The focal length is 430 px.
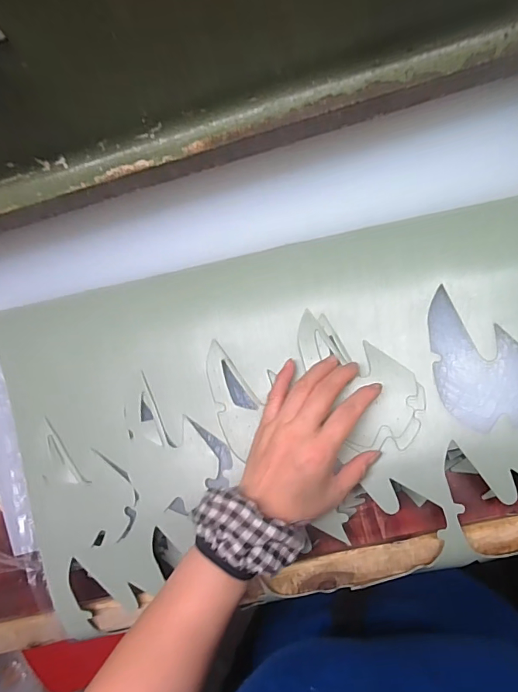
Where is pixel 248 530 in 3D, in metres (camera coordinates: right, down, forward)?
(-0.008, 0.137, 0.297)

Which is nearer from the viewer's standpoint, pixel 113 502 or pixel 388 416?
pixel 388 416

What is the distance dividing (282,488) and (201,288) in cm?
20.1

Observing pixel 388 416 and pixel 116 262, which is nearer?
pixel 388 416

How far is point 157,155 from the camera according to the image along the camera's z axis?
394mm

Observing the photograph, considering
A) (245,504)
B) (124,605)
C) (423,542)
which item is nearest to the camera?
(245,504)

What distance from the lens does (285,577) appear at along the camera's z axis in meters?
0.383

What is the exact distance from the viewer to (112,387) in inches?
17.26

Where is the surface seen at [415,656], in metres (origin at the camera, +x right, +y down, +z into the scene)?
(0.089, 0.179, 0.203)

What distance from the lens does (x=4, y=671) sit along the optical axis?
1039mm

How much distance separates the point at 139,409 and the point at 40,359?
0.107 m

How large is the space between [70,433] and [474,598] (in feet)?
1.396

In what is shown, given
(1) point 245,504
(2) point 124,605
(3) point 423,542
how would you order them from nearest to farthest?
(1) point 245,504, (3) point 423,542, (2) point 124,605

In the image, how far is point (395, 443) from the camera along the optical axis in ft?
1.179

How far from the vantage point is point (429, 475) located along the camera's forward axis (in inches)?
13.65

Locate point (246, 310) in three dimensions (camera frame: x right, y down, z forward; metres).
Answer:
(-0.006, -0.023, 0.418)

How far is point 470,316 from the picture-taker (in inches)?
14.47

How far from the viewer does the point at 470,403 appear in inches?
13.98

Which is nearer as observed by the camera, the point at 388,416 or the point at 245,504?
the point at 245,504

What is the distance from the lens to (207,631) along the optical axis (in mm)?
293

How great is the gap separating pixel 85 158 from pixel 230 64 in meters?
0.134

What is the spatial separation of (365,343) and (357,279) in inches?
2.15

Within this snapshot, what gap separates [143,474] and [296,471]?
6.72 inches
